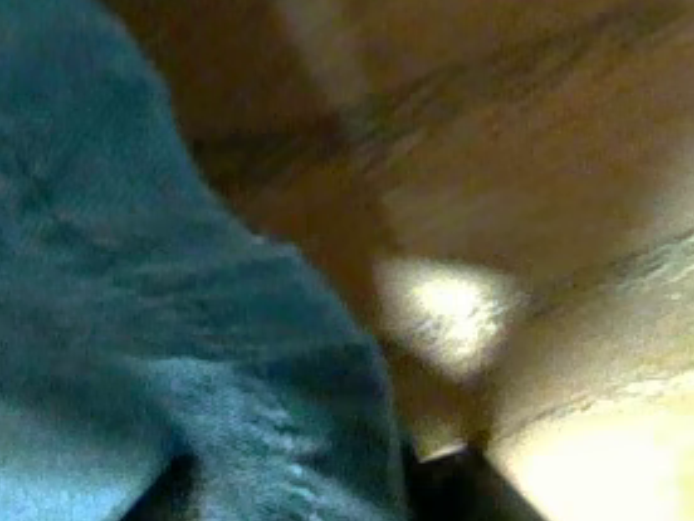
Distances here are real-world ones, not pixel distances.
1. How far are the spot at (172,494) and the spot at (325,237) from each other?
~0.031 meters.
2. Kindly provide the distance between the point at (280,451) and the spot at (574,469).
~0.034 meters.
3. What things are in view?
A blue fabric item, a brown wood-grained surface with bright glare, and dark gripper parts at the bottom edge.
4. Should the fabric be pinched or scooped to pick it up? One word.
Pinched
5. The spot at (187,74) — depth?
~0.061 meters.
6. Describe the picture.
A blurry close-up shows wrinkled blue fabric on the left over a brown wood-grained surface, with bright light reflecting at the lower right.
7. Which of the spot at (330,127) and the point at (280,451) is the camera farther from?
The point at (280,451).
